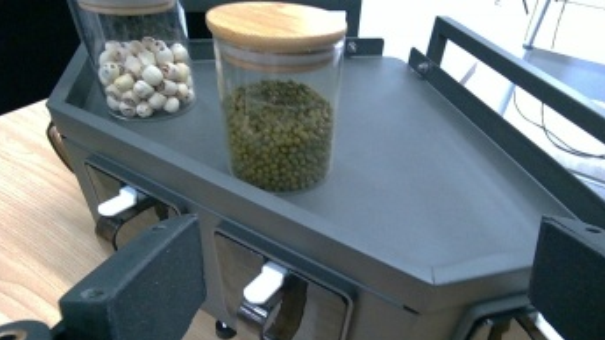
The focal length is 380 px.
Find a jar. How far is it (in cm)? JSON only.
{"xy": [277, 39], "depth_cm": 16.0}
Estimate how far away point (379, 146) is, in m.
0.27
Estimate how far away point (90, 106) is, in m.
0.27
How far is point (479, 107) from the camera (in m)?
0.30
